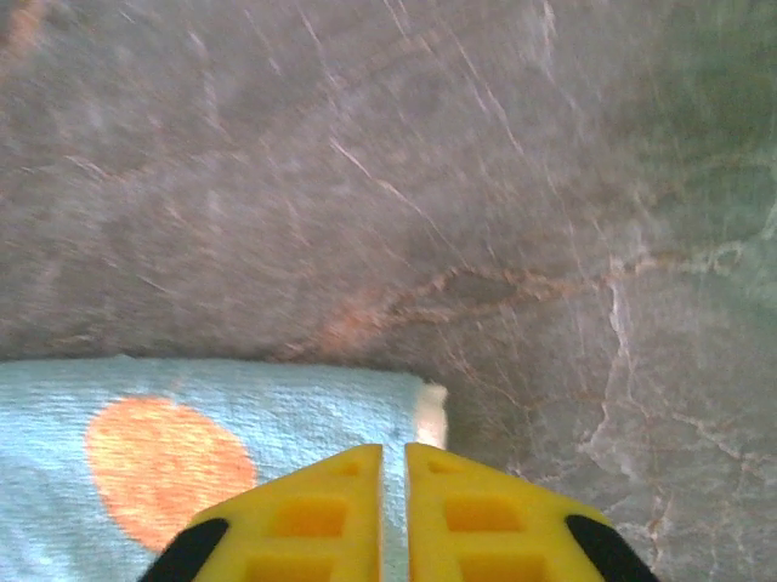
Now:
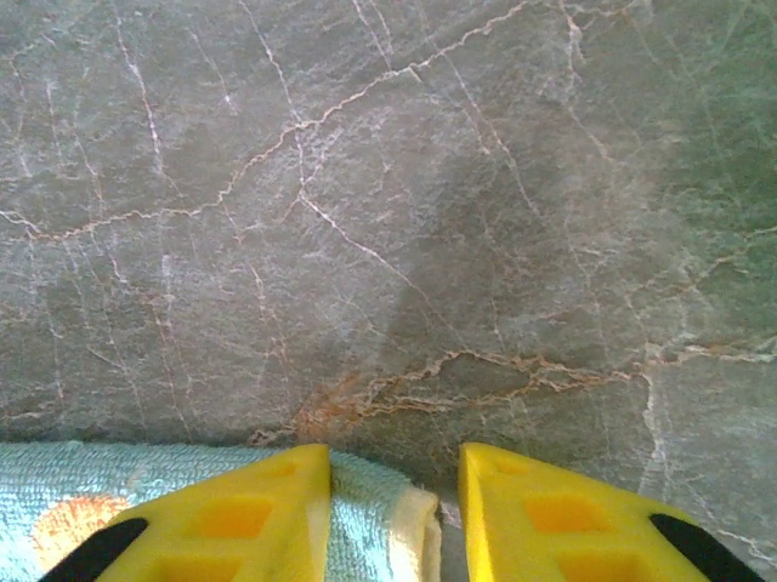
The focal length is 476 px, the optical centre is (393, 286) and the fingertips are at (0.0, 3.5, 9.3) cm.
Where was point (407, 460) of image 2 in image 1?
[415, 365]
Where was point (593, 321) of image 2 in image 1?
[567, 240]
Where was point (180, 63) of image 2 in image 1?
[235, 34]
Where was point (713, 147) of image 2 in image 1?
[656, 101]
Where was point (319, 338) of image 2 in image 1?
[343, 260]
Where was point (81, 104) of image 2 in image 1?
[148, 68]
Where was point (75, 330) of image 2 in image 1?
[128, 259]
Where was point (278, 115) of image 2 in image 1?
[314, 75]
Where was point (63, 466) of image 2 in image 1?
[115, 372]
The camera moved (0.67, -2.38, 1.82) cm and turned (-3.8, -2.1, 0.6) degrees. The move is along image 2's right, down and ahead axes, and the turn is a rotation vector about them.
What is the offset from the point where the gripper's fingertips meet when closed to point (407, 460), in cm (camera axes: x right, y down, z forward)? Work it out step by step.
Match in image 1: (415, 365)
Lens distortion: small
Corrected for the turn = (415, 365) rotated by (3.8, 2.1, -0.6) degrees = (433, 333)
Shift in y = 333 − 460 = -127 px
Pixels from centre = 333 − 286 = 47 px
Depth = (focal length × move down − pixels from centre × move ahead) ÷ shift = (476 × (-2.38) − 47 × 1.82) ÷ (-127) = (-1132.88 − 85.54) ÷ (-127) = -1218.42 ÷ (-127) = 9.6 cm
Right of the camera = (x − centre x) × depth ÷ focal length = (407 − 393) × 9.6 ÷ 476 = 0.3 cm
Down from the camera = (y − centre y) × depth ÷ focal length = (460 − 286) × 9.6 ÷ 476 = 3.5 cm
Offset = (right, down, depth) − fingertips = (0.3, 3.5, 9.6) − (0.0, 3.5, 9.3) = (0.3, 0.0, 0.3) cm
Would closing now pinch that exact spot? yes
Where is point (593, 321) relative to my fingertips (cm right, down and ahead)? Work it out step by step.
Match in image 1: (567, 240)
Lens distortion: small
Corrected for the turn = (567, 240) rotated by (3.8, 2.1, -0.6) degrees = (588, 205)
Shift in y = 205 − 321 = -116 px
Pixels from centre = 205 − 286 = -81 px
Depth = (focal length × move down − pixels from centre × move ahead) ÷ shift = (476 × (-2.38) − (-81) × 1.82) ÷ (-116) = (-1132.88 − (-147.42)) ÷ (-116) = -985.46 ÷ (-116) = 8.5 cm
Right of the camera = (x − centre x) × depth ÷ focal length = (593 − 393) × 8.5 ÷ 476 = 3.6 cm
Down from the camera = (y − centre y) × depth ÷ focal length = (321 − 286) × 8.5 ÷ 476 = 0.6 cm
Offset = (right, down, depth) − fingertips = (3.6, 0.6, 8.5) − (0.0, 3.5, 9.3) = (3.6, -2.9, -0.8) cm
Would closing now pinch that exact spot? no
